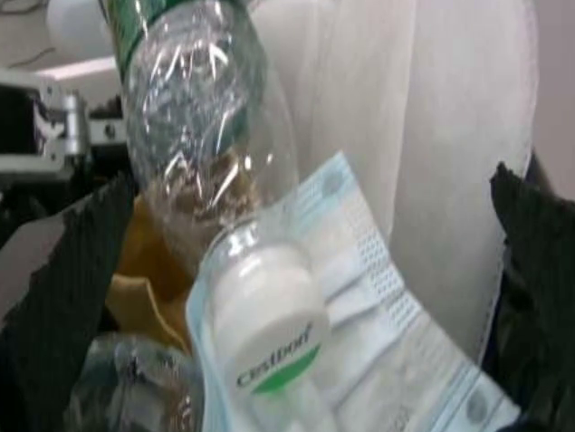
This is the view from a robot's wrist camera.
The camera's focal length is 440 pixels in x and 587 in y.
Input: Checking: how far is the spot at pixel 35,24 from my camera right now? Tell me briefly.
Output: Close to 1.713 m.
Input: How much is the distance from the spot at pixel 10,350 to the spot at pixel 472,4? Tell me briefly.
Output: 0.187 m or so.
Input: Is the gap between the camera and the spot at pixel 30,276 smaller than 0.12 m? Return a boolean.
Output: True
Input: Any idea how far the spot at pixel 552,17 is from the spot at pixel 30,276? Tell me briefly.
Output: That's roughly 0.644 m.
